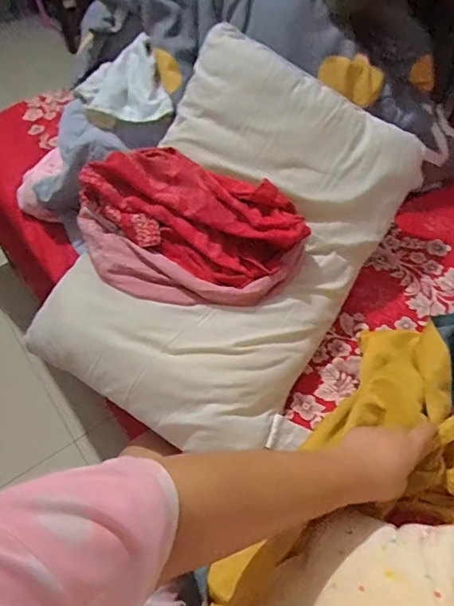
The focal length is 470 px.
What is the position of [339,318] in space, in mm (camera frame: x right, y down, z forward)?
(189, 26, 788)

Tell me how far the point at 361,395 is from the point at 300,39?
600 mm

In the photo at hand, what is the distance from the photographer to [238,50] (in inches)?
29.41

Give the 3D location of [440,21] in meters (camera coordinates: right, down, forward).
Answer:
(0.402, -0.530, 0.886)

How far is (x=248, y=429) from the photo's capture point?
63.9 centimetres

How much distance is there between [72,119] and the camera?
0.971 m

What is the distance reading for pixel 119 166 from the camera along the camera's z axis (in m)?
0.710

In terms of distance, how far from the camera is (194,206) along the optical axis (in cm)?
70.0

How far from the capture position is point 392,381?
628mm

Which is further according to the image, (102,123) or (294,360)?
(102,123)

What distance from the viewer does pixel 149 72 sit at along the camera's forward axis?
2.964 ft

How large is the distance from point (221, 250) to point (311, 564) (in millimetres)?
439

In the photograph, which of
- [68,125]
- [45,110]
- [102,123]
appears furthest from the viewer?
[45,110]

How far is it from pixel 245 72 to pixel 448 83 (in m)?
0.481

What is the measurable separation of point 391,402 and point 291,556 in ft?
0.804

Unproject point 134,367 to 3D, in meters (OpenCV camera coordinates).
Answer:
(-0.129, 0.089, 0.657)

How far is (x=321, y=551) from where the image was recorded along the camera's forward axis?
0.463 m

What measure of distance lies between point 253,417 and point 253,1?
690mm

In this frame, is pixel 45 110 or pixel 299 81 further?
pixel 45 110

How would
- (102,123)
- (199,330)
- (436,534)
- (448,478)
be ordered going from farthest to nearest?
(102,123) > (199,330) > (448,478) > (436,534)

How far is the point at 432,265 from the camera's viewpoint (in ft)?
2.832

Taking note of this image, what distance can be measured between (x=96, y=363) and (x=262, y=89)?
0.486 m
